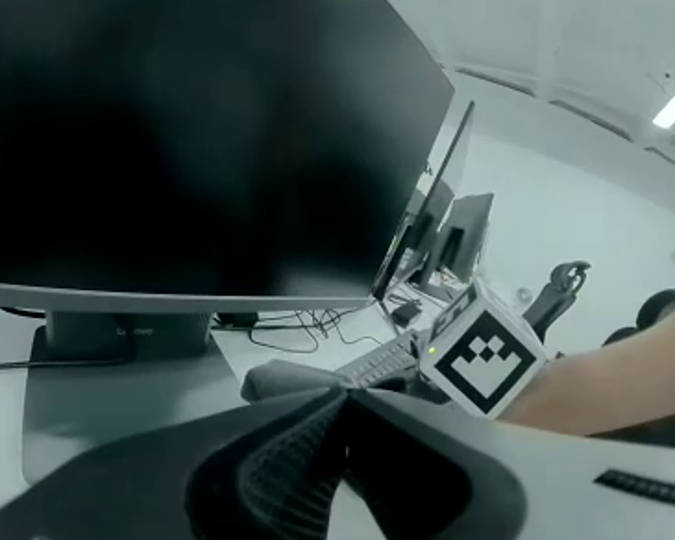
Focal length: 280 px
What's the camera's distance to pixel (405, 36), in inches?
8.6 in

Tell me which of pixel (531, 182) and pixel (311, 132) sits nearer to the lens.
pixel (311, 132)

Estimate the distance from the camera to pixel (448, 50). Answer in inches.
126.0 in

how far pixel (121, 415) from pixel (311, 132)
Answer in inches.
11.7 in

Which sits further from the lens, pixel (121, 415) or pixel (564, 49)?
pixel (564, 49)

